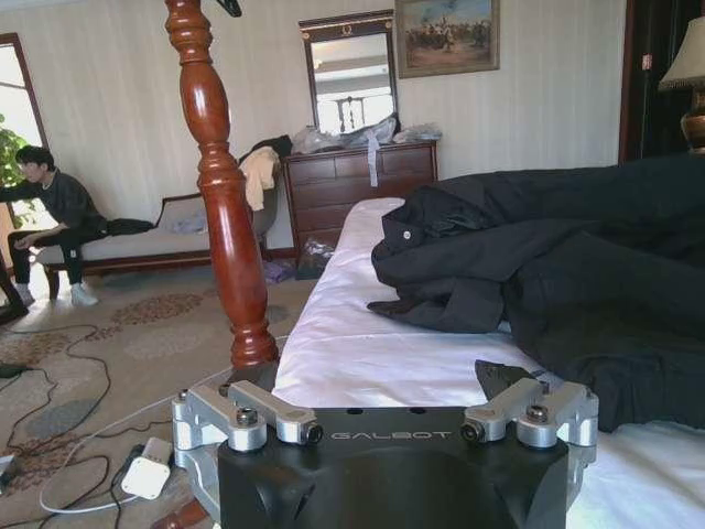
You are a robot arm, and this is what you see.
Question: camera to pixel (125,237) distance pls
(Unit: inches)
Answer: 135.3 inches.

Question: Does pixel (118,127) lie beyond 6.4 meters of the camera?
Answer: No.

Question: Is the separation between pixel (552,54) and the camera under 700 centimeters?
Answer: Yes.

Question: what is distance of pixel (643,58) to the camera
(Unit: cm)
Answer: 332.7 centimeters.

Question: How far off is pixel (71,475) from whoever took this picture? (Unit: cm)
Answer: 131.1 centimeters.

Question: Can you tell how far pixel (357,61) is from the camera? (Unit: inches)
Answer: 138.2 inches.

